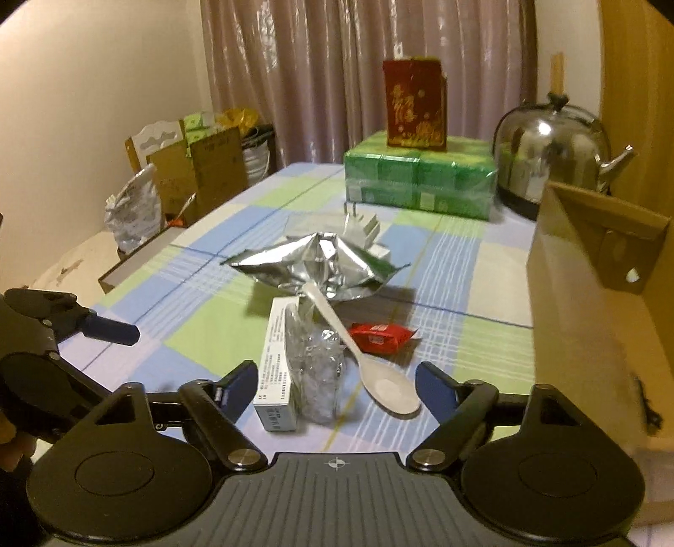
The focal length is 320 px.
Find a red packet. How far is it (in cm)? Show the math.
Location: (379, 337)
Edges: (353, 339), (409, 340)
Span in the image = √((409 − 353)² + (340 − 339)²) = 56 px
True span ≈ 5.1 cm
Distance = focal length × true span / span in the image = 320 × 5.1 / 56 = 29.1 cm
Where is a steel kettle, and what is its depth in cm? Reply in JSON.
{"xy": [552, 147], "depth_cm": 41.4}
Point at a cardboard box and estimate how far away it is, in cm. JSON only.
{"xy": [590, 303], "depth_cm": 15.0}
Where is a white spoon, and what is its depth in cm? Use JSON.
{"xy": [371, 370], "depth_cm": 27.2}
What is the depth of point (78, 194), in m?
1.175
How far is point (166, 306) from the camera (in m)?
0.370
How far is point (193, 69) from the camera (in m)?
1.470
